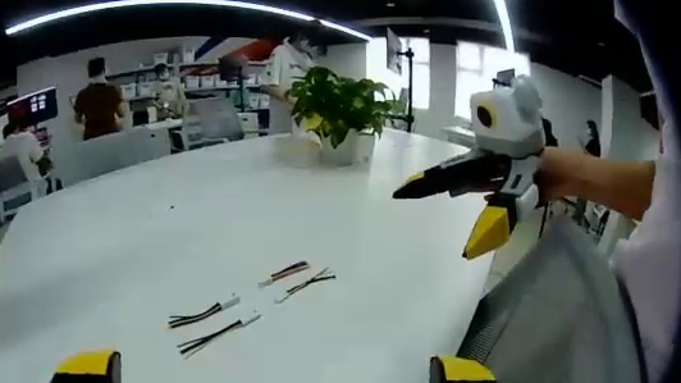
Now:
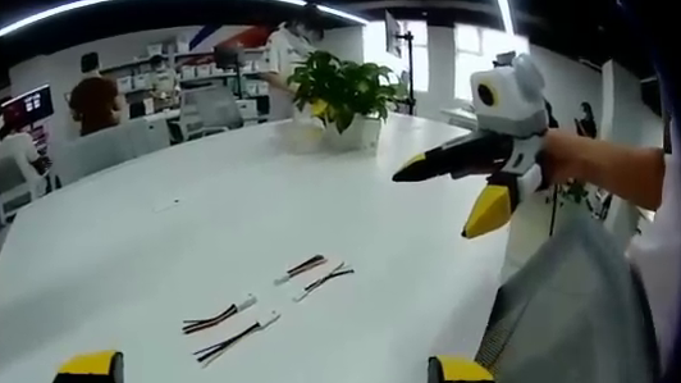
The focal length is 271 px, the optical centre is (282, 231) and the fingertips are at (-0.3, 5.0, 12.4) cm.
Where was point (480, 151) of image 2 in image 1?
[478, 170]
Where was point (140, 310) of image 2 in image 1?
[130, 306]
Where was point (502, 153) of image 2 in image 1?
[500, 172]
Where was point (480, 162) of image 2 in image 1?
[478, 180]
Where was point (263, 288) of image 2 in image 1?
[246, 289]
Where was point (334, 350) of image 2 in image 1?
[312, 349]
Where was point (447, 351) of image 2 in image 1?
[442, 353]
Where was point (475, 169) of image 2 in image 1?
[473, 187]
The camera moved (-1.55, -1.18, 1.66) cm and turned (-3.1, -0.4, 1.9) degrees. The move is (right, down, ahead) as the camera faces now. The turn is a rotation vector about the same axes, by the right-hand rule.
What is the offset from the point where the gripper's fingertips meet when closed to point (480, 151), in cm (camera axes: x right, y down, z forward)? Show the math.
Match in image 1: (478, 170)
Lens distortion: too large to triangulate
Depth by eye ≈ 20.9 cm
Right of the camera ≈ 19.9 cm
Down from the camera ≈ -8.0 cm
Offset = (right, down, depth) − fingertips = (19.9, -8.0, 20.9) − (-0.3, 5.0, 12.4) = (20.2, -13.0, 8.5) cm
If I closed now, would that point be between the fingertips? no
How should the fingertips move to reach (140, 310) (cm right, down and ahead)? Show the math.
Match in image 1: (130, 306)
Lens distortion: too large to triangulate
Depth by eye ≈ 29.7 cm
Right of the camera ≈ -17.9 cm
Down from the camera ≈ 10.0 cm
Offset = (right, down, depth) − fingertips = (-17.9, 10.0, 29.7) − (-0.3, 5.0, 12.4) = (-17.6, 5.0, 17.3) cm
If I closed now, would that point be between the fingertips? no
